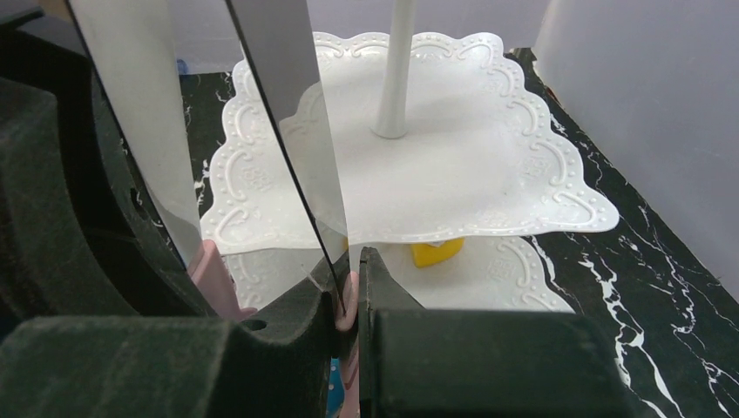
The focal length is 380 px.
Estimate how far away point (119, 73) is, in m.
0.085
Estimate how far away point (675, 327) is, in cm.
30.6
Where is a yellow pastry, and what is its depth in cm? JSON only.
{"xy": [437, 252], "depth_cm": 32.3}
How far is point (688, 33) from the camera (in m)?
0.364
